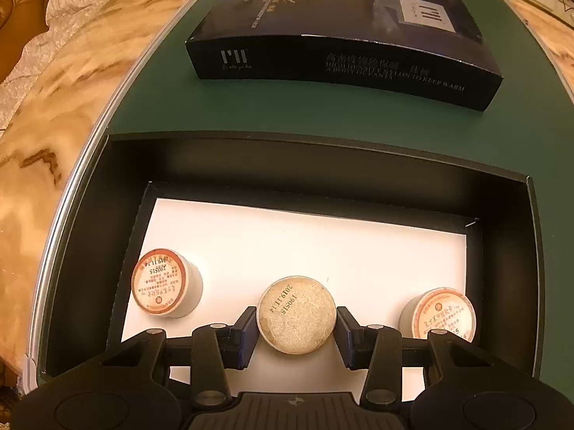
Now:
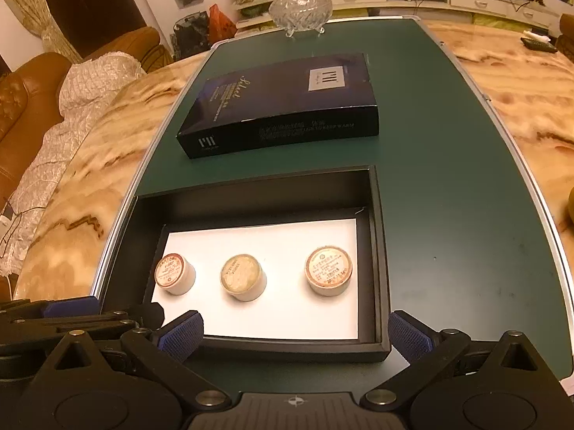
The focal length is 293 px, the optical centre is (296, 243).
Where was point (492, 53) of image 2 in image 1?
[569, 53]
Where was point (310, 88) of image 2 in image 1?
[406, 20]
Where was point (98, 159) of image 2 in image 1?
[72, 71]
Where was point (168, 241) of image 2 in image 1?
[155, 213]
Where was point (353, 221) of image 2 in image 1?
[463, 238]
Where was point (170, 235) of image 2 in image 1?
[159, 202]
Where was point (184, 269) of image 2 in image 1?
[186, 285]
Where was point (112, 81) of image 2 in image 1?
out of view
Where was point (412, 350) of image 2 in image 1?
on the gripper
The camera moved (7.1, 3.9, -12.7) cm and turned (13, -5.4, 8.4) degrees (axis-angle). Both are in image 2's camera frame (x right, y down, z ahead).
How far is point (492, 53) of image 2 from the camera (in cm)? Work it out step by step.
Match in image 1: (569, 53)
Lens distortion: too large to triangulate
Depth ≈ 43.9 cm
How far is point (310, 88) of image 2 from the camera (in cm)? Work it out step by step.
Match in image 1: (406, 20)
Lens distortion: too large to triangulate
Depth ≈ 34.5 cm
